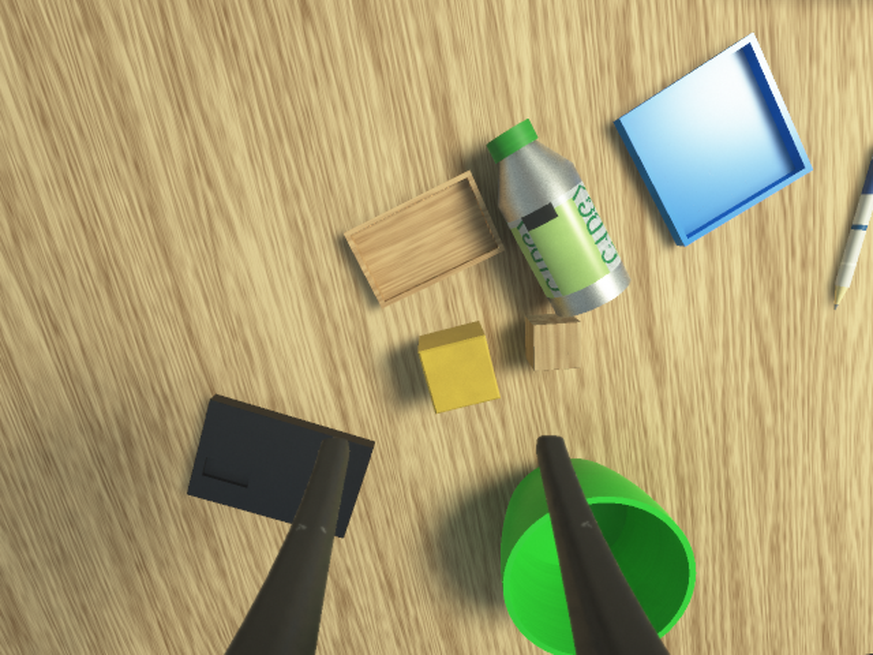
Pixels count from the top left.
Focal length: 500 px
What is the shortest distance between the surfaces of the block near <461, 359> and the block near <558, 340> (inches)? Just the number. 1.1
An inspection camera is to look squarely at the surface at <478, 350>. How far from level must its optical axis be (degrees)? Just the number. 89
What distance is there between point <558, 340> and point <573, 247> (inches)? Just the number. 2.6
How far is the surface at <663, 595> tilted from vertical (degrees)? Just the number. 5
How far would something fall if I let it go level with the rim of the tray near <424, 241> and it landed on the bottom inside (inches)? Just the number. 0.4
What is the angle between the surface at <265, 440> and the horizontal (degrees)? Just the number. 0
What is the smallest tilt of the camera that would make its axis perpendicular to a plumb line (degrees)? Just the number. 77
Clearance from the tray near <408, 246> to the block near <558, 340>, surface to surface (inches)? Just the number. 2.0
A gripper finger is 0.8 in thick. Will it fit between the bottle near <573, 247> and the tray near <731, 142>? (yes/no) Yes.
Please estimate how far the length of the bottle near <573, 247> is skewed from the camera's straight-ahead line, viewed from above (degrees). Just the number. 28
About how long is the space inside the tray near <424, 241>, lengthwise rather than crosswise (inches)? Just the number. 3.4
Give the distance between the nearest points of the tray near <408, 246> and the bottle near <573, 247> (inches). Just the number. 0.3
